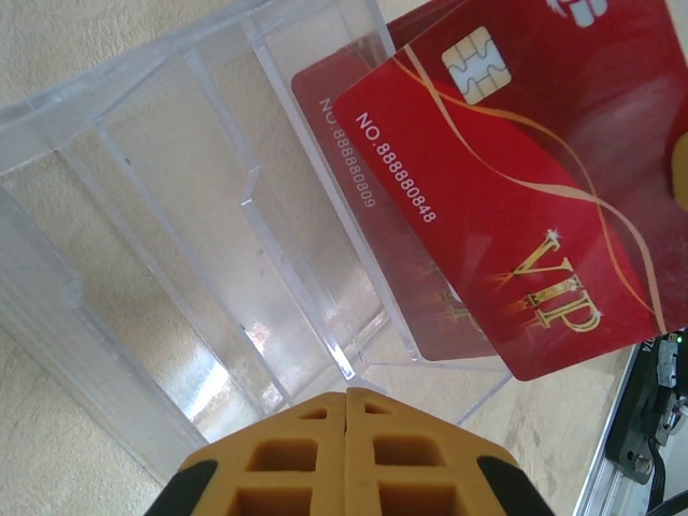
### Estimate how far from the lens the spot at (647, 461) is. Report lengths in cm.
The camera is 31.3 centimeters from the spot at (647, 461).

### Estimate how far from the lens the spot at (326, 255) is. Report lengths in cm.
The camera is 14.2 centimeters from the spot at (326, 255).

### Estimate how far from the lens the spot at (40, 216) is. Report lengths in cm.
The camera is 9.6 centimeters from the spot at (40, 216).

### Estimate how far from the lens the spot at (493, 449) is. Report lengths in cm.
The camera is 6.6 centimeters from the spot at (493, 449).

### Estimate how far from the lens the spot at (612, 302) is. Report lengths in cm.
The camera is 9.3 centimeters from the spot at (612, 302).

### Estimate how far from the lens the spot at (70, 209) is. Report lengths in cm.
The camera is 9.9 centimeters from the spot at (70, 209).

